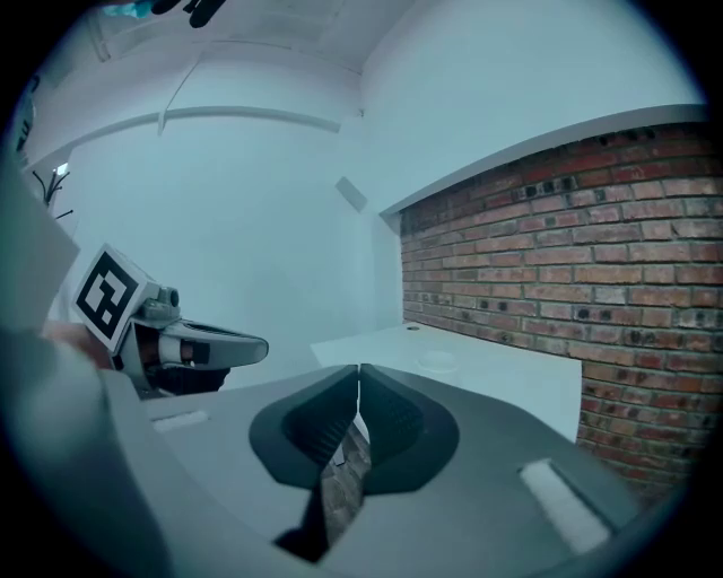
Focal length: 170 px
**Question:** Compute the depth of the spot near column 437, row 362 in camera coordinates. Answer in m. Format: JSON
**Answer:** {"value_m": 0.348}

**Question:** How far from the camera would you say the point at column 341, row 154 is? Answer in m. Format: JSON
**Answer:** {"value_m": 0.953}

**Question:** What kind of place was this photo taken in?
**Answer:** An indoor room with a white table

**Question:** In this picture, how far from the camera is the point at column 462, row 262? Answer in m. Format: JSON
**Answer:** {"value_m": 0.667}

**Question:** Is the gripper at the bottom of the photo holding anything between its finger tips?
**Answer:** No, the tips look closed and empty

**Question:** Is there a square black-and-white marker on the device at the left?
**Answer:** Yes, there is

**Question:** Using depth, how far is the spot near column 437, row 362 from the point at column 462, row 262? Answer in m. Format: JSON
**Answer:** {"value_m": 0.495}

